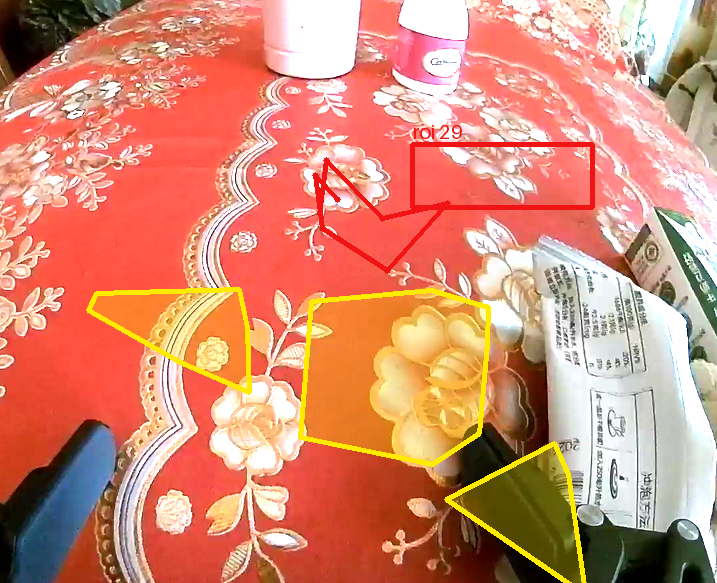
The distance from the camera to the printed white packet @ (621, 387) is 10 cm.
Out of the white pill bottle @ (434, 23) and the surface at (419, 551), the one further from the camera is the white pill bottle @ (434, 23).
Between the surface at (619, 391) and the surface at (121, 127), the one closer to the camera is the surface at (619, 391).
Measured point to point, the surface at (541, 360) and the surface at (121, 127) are 25 cm apart.
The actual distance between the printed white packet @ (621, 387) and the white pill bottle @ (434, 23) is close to 24 cm.
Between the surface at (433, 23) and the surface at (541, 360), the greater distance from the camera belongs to the surface at (433, 23).
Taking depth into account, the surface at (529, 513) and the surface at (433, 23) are 27 cm apart.
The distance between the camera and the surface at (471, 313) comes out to 15 cm.
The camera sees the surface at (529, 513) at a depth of 8 cm.
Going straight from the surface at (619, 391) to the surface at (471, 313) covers 6 cm.
